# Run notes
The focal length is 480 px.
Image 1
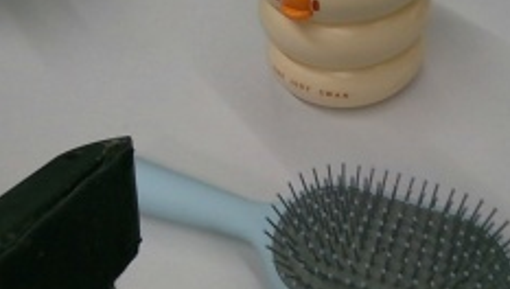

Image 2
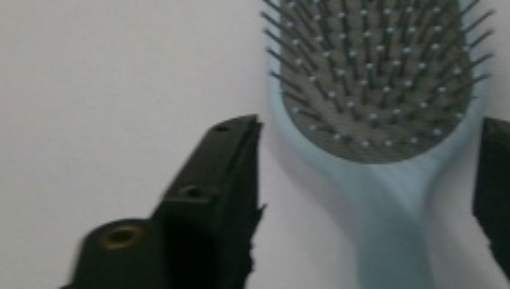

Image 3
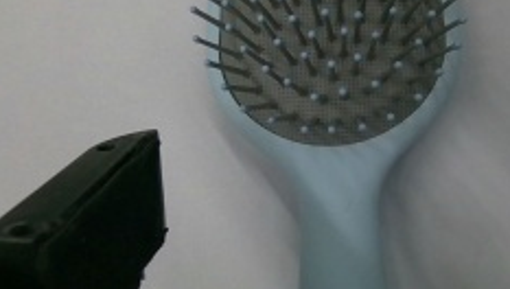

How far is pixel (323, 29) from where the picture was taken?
122 mm
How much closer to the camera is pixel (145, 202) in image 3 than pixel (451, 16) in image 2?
46 mm
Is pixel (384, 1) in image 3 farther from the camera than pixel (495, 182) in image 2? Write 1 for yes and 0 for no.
1
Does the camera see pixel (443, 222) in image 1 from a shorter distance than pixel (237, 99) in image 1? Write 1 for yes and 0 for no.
1
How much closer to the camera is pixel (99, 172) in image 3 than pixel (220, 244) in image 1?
177 mm
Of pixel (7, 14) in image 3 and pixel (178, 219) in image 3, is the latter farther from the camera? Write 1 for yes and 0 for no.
0
